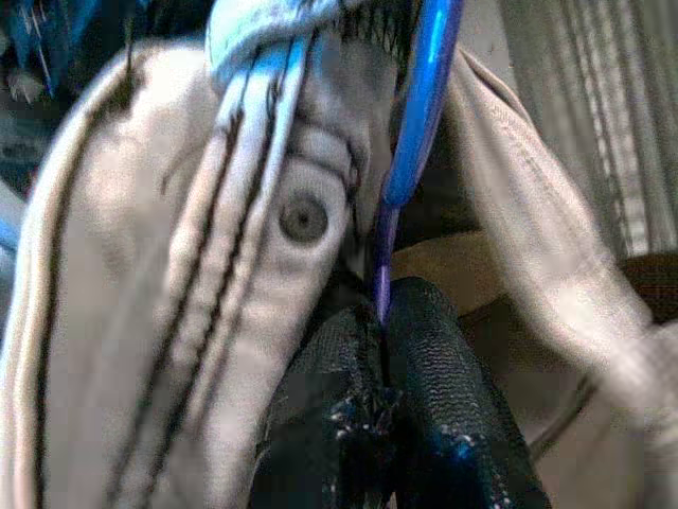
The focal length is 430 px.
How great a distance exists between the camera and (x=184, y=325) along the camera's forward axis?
82 mm

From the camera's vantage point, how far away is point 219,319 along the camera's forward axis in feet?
0.271

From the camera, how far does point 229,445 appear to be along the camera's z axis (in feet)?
0.269

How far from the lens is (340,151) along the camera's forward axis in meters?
0.089

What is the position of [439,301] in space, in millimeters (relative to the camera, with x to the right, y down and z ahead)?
(17, 9, 72)

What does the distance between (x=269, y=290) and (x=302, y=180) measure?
0.075 ft

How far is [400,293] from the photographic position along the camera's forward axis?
0.274ft

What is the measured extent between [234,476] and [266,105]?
72 mm

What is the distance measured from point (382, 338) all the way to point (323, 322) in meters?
0.011

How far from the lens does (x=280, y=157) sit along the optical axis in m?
0.085

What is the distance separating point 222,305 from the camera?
0.083 m

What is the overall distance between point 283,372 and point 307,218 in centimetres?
3.0

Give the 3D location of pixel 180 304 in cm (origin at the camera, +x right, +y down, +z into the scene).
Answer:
(-3.0, 1.0, 8.2)

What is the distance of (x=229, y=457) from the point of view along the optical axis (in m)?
0.078
